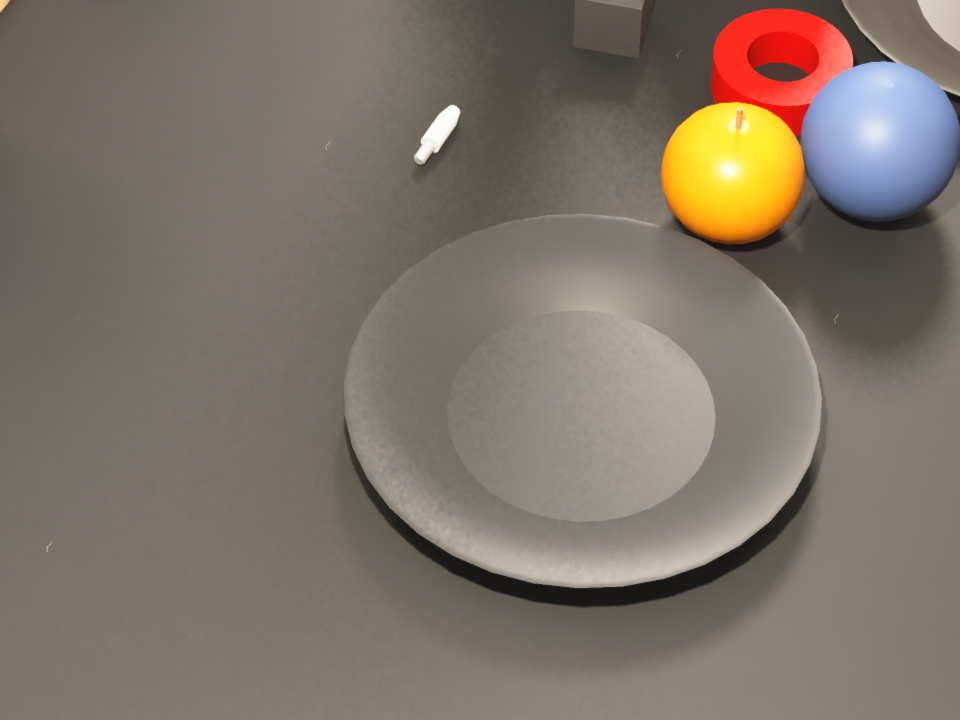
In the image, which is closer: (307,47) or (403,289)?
(403,289)

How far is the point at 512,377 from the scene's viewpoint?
40.45 inches

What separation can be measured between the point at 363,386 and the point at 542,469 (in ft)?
0.256

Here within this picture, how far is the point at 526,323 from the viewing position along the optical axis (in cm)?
104.5

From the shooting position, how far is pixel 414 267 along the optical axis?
1.046 m

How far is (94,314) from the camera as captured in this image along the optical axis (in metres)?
1.054

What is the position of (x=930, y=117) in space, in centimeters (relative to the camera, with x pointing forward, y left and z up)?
(104.2, -18.4, 9.9)

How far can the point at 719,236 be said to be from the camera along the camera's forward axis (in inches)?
41.58

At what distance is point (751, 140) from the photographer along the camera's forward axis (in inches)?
41.01

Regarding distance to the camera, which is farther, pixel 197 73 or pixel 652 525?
pixel 197 73

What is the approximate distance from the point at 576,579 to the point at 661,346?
0.428ft

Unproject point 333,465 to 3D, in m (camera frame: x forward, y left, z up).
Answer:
(1.004, 0.058, -0.042)

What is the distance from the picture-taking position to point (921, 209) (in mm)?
1067

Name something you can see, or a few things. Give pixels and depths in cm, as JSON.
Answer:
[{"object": "ball", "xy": [880, 141], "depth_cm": 103.7}, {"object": "plug", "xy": [437, 134], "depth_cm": 110.7}]

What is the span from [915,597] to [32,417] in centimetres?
35.4

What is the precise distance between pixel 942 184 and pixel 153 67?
0.354m

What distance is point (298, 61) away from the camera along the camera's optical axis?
3.767ft

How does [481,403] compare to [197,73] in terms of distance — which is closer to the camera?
[481,403]
